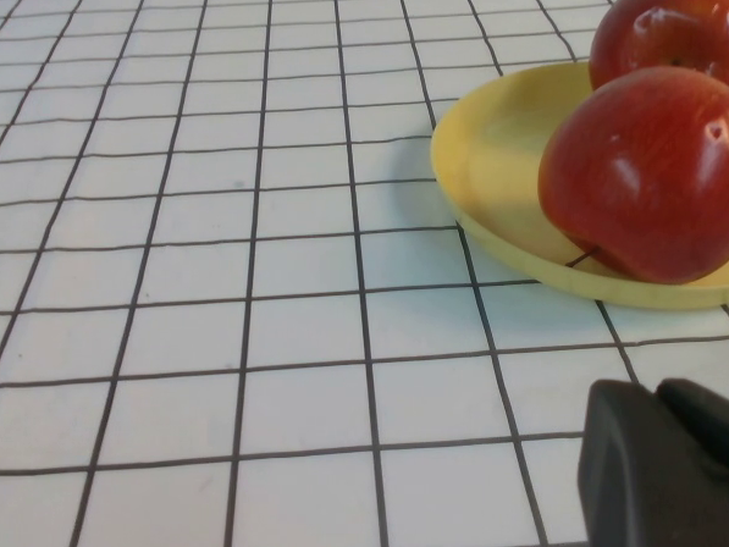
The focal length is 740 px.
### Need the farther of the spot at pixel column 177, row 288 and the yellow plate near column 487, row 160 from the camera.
The yellow plate near column 487, row 160

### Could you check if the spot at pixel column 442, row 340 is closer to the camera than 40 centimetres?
Yes

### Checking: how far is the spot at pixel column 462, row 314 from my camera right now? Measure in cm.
29.0 centimetres

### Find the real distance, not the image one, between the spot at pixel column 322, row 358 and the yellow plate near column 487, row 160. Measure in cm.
14.6 centimetres

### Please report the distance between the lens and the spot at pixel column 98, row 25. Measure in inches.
19.9 inches

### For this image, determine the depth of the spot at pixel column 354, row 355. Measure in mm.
276 millimetres

